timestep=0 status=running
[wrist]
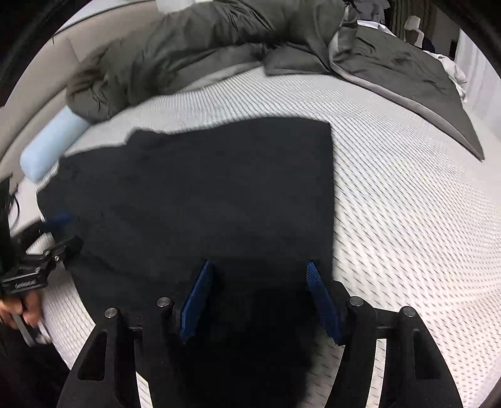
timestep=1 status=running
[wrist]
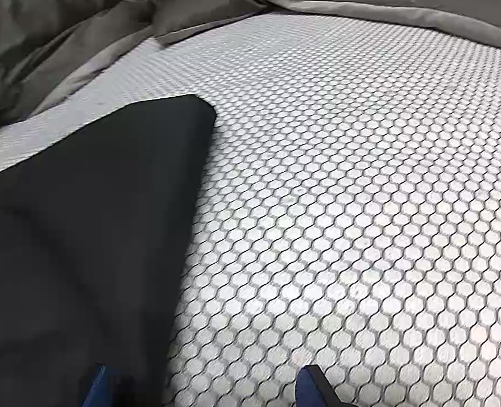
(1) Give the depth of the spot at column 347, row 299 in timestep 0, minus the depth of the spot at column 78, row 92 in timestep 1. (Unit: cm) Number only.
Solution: -44.9
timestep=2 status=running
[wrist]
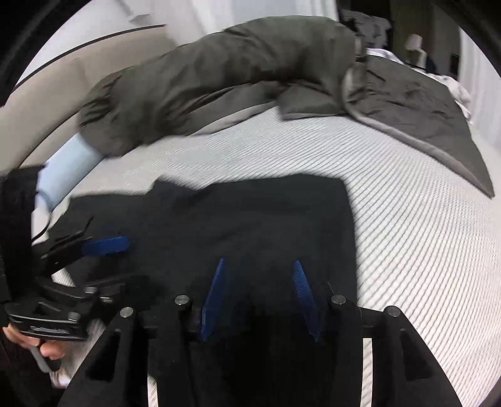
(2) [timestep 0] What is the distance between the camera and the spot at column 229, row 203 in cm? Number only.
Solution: 16.9
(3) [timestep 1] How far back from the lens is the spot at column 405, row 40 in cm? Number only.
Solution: 35.4
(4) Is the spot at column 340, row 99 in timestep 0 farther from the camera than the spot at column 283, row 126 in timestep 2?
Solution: nope
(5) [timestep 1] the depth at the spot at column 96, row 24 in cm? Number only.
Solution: 55.6
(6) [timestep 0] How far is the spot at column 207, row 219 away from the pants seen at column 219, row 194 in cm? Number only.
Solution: 2.5
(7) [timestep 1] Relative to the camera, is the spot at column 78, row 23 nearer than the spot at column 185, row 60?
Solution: nope
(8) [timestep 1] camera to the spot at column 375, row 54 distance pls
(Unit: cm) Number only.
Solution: 33.7
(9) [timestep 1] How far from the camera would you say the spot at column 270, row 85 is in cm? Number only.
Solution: 32.6
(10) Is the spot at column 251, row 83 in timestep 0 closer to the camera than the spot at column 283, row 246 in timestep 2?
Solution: nope
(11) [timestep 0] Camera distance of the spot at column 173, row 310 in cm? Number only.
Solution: 7.3
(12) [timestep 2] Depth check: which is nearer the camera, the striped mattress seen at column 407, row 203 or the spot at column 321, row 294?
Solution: spot at column 321, row 294
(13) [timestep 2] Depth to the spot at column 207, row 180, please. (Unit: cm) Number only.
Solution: 34.1
